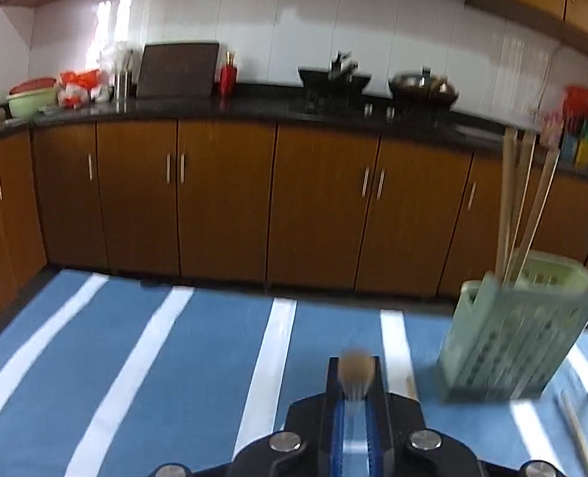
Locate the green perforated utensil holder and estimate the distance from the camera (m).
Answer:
(519, 338), 0.275 m

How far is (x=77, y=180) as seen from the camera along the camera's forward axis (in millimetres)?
1430

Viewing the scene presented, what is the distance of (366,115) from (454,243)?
66.0 cm

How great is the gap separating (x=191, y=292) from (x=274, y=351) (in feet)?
0.477

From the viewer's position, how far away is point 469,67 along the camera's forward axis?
167.8 cm

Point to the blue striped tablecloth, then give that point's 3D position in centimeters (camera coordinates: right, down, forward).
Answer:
(144, 398), at (-14.2, 14.0, 29.8)

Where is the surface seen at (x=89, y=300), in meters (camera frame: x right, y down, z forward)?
(-0.266, 0.070, 0.421)

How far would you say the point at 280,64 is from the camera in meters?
1.751

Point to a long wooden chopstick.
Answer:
(356, 368)

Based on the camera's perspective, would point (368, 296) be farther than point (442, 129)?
Yes

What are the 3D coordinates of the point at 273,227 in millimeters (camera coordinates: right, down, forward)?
(-83, -43, 1493)

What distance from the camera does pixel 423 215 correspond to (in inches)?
56.68

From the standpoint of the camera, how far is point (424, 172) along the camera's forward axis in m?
1.364

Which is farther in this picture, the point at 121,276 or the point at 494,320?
the point at 121,276

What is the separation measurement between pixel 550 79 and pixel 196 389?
2295 mm

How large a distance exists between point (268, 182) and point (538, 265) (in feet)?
3.888

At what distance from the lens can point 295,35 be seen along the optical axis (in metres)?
1.689

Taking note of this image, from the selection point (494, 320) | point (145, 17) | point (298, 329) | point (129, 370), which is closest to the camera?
point (494, 320)

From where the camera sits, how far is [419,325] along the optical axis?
1.406 ft

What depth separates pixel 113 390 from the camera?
300 mm
